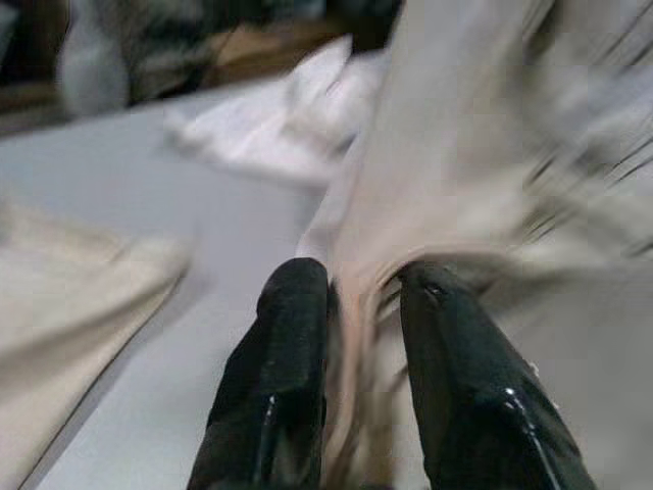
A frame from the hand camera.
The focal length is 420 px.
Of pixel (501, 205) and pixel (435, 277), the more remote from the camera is pixel (501, 205).
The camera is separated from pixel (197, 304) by 24.9 cm.
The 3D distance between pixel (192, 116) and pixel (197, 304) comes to 25.2 cm.
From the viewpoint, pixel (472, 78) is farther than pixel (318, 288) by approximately 3.2 cm.
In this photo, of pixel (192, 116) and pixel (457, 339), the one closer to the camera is pixel (457, 339).
